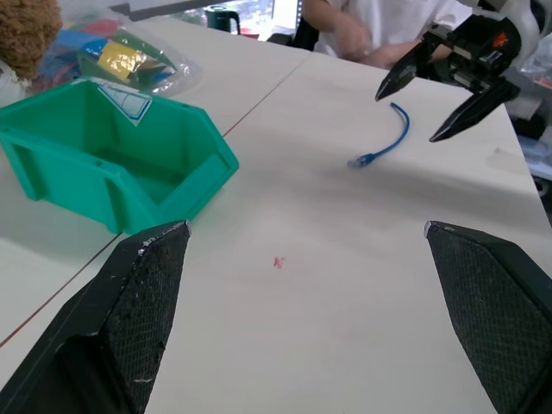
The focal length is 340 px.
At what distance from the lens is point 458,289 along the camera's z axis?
0.084m

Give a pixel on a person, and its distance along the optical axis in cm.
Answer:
(371,26), 91.4 cm

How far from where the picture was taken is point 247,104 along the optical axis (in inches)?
20.01

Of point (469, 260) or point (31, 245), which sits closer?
point (469, 260)

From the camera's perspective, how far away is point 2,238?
26.8 cm

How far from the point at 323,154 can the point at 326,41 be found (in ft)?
2.182

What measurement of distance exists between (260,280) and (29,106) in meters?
0.245

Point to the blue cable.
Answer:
(392, 149)

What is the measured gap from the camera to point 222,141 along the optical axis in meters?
0.319

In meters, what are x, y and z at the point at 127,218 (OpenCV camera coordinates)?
(-0.118, 0.009, 0.268)

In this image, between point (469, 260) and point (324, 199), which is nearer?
point (469, 260)

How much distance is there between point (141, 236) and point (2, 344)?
0.207 metres

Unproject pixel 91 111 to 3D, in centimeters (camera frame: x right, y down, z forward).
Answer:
(-18.5, -9.7, 33.9)

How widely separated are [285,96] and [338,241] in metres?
0.328

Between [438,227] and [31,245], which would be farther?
[31,245]

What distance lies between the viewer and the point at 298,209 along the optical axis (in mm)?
335

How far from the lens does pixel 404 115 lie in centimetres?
54.1

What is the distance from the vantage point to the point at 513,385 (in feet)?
0.214

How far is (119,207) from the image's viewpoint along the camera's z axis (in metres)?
0.260
